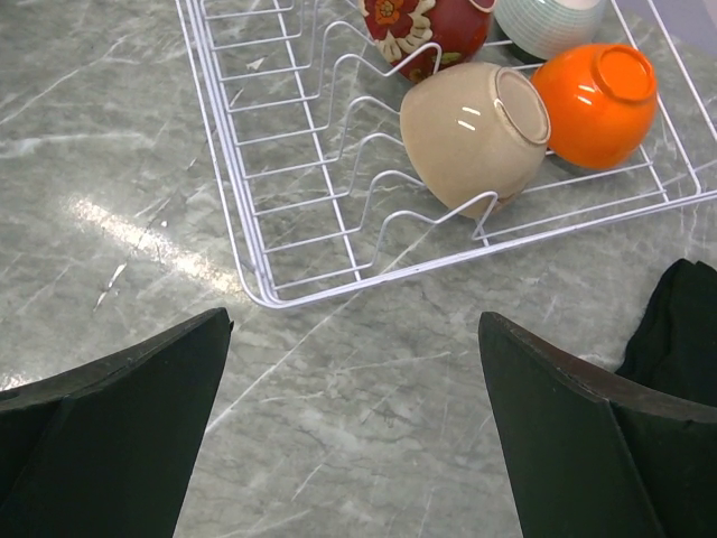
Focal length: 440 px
Q: Say someone nudges the orange bowl @ 596,89 straight away from the middle of the picture. Would it slide right or left?
A: right
Q: Pushing it away from the image centre, which direction does the orange bowl @ 596,89 go: right or left?
A: right
Q: If the robot kept only the left half of the image, would the tan bowl @ 474,120 still be visible?
A: no
